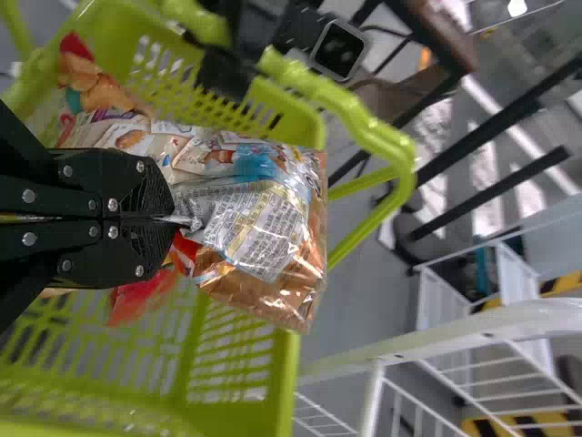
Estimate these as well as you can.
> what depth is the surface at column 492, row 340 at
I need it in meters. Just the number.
0.23
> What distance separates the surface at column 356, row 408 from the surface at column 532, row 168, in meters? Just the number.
1.31
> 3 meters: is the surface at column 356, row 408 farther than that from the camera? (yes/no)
No
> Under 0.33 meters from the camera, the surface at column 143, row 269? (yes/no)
Yes
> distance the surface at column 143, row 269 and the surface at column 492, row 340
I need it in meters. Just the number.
0.22
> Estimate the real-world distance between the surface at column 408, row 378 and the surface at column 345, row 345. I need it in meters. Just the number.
0.41
